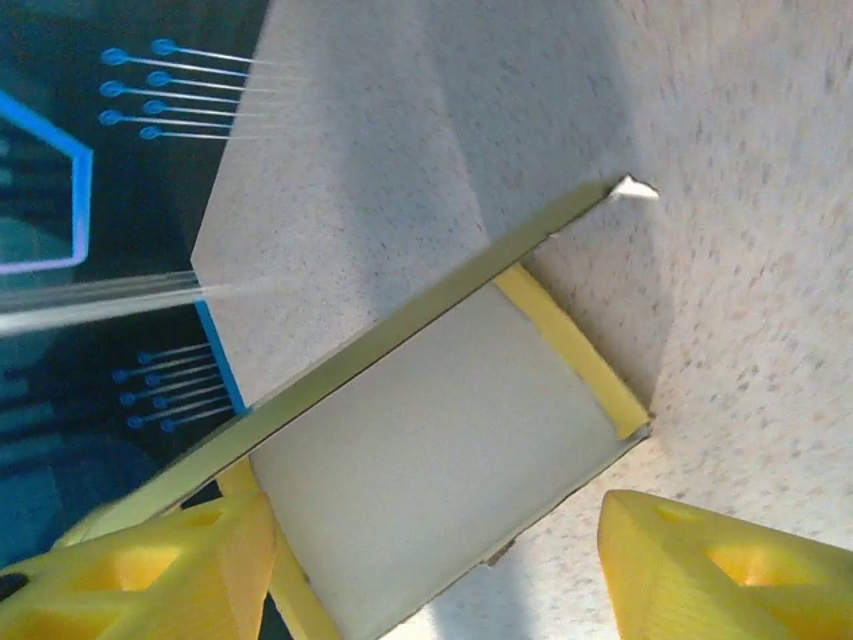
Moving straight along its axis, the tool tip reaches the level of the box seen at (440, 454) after 15 cm.
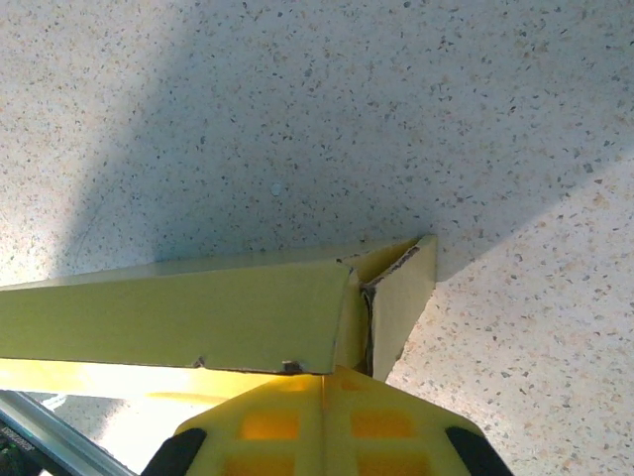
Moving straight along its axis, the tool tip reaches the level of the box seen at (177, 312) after 2 cm.
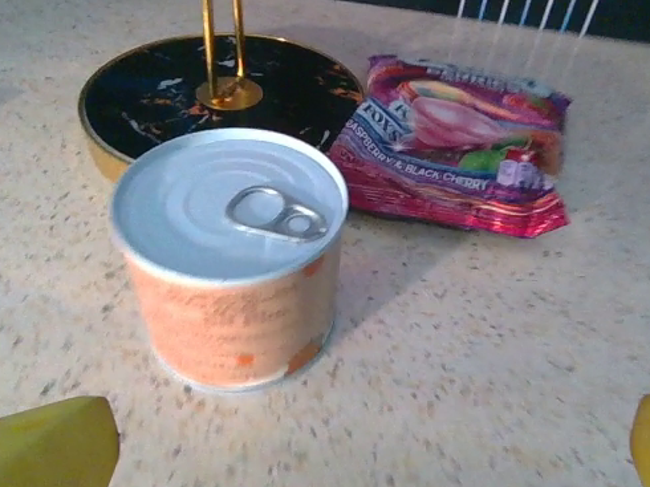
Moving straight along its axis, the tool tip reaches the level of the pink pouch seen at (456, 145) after 18 cm.
